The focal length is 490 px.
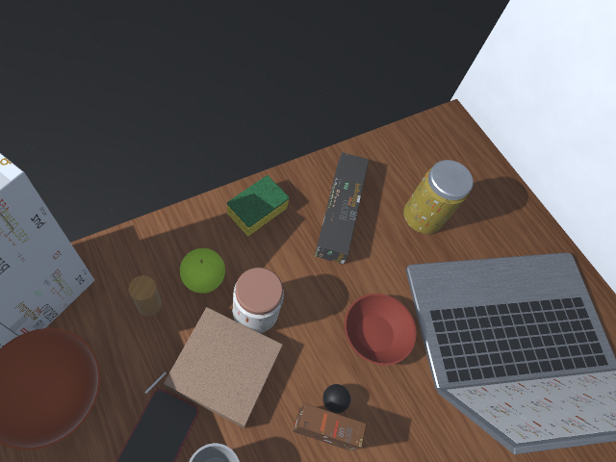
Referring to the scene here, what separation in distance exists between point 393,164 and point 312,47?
1272mm

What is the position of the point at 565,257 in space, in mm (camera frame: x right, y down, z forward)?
(442, 46, 883)

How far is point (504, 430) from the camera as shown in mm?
606

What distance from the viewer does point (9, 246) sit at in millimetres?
528

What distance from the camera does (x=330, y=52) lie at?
203.4 centimetres

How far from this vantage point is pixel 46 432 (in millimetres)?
631

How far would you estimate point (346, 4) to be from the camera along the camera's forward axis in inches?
85.79

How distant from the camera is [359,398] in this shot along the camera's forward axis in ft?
2.403

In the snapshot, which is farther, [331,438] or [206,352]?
[206,352]

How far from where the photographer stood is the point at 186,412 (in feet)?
2.226

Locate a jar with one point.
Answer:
[257, 298]

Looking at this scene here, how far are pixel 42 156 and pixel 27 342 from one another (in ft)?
3.834

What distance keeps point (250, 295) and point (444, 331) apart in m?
0.321

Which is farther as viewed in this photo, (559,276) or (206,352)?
(559,276)

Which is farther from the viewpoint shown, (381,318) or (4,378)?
(381,318)

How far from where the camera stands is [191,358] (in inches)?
27.04

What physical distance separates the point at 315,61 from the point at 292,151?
46.3 cm

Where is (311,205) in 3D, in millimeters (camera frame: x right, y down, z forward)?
(5, -45, 869)
